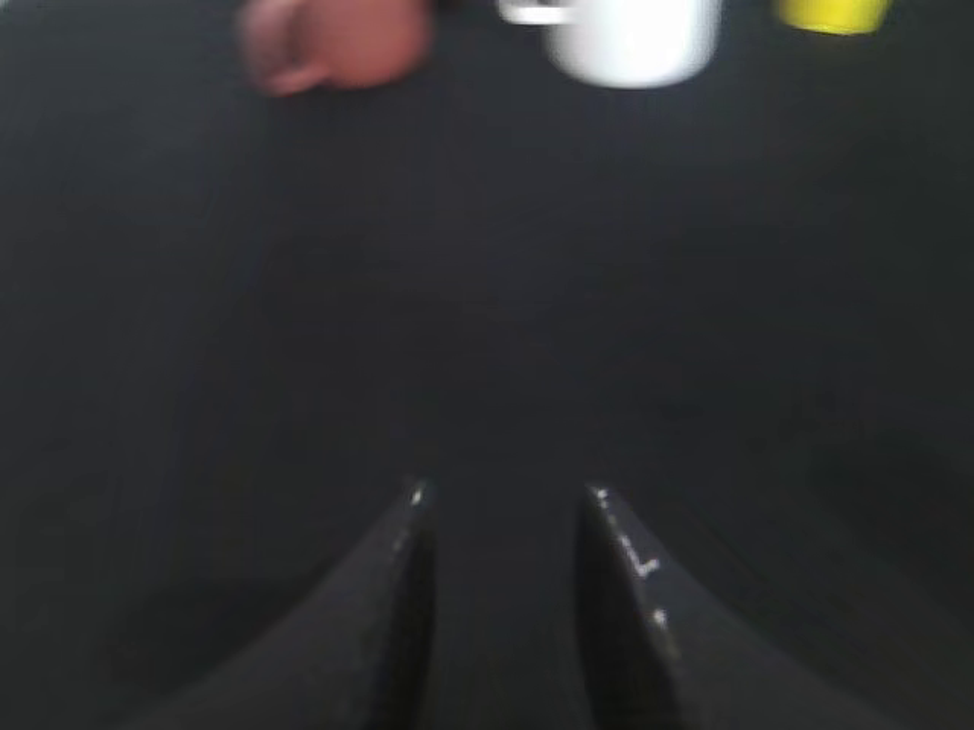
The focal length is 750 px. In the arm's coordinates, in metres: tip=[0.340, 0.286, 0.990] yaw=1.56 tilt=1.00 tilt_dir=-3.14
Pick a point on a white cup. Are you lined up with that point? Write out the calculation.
White cup: at (624, 44)
Going straight down, the gripper lands at: (502, 720)
Error right in the image ≈ 0.066 m
Error up in the image ≈ 0.319 m
Image right, in the arm's axes = (cos(yaw), sin(yaw)) = (cos(1.56), sin(1.56)) = (0.011, 1.000)
Image up, in the arm's axes = (-sin(yaw), cos(yaw)) = (-1.000, 0.011)
Move = error right * image right + error up * image up = 0.066 * (0.011, 1.000) + 0.319 * (-1.000, 0.011) = (-0.318, 0.070) m
Target = tip + move = (0.340, 0.286) + (-0.318, 0.070) = (0.022, 0.356) m
Length of the move = sqrt((-0.318)^2 + 0.070^2) = 0.326 m
Lined up (within 0.02 m)? 0.326 >= 0.02, so no
